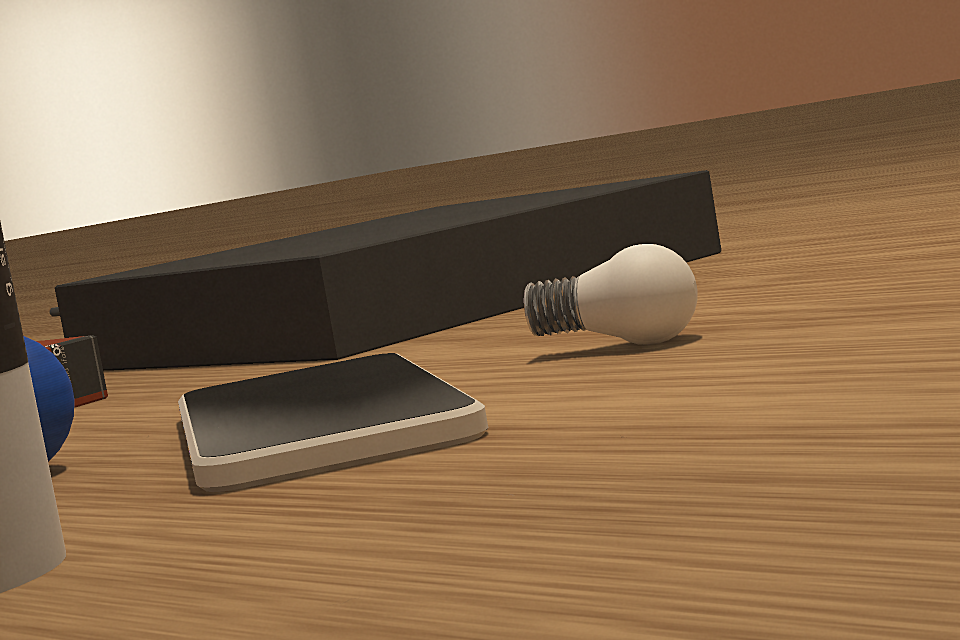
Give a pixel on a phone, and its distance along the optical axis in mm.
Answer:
(322,420), 417 mm

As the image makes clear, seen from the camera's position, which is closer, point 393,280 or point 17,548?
point 17,548

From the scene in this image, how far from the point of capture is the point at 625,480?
0.329 m

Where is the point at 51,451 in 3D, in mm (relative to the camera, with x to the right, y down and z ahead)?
(-114, 35, 458)

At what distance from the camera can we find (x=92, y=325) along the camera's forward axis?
717mm

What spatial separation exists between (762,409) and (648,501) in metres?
0.078

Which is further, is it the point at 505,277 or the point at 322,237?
the point at 322,237

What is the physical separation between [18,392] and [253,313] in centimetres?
30.6

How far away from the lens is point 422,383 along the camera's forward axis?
0.452 metres

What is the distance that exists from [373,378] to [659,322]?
0.085m

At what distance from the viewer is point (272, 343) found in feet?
2.084

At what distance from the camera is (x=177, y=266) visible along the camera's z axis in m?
0.713

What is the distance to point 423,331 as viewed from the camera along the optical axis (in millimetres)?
641

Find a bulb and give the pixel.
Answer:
(618, 298)

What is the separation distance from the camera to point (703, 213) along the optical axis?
764mm

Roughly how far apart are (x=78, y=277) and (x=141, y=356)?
1.055 m

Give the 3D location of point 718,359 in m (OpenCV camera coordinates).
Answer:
(0.064, 0.011, 0.461)

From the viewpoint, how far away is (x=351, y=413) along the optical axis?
0.420 meters

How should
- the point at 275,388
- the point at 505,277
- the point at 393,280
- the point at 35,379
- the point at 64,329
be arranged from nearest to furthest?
the point at 35,379 → the point at 275,388 → the point at 393,280 → the point at 505,277 → the point at 64,329
